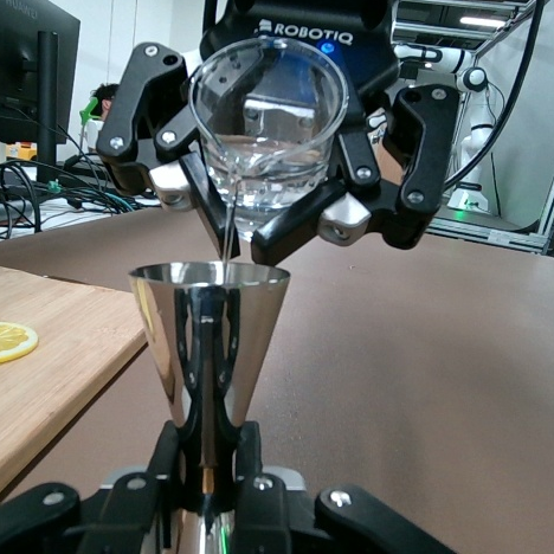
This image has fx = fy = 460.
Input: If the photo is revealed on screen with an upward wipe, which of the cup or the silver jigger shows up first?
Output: the silver jigger
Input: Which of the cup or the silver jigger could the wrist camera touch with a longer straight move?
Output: the cup
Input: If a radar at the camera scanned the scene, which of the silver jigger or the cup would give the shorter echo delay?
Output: the silver jigger
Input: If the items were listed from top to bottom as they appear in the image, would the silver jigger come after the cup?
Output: yes
